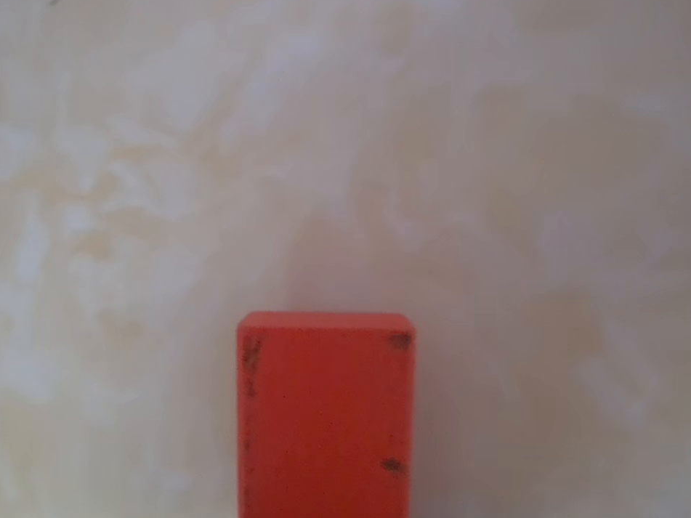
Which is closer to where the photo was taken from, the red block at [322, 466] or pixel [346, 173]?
the red block at [322, 466]

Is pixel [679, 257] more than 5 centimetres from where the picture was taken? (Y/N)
Y

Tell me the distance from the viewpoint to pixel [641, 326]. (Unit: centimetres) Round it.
10 centimetres

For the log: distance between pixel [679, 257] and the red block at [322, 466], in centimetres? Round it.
8 centimetres

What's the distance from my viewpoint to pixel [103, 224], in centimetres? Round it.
11 centimetres

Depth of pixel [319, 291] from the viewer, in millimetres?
105 millimetres

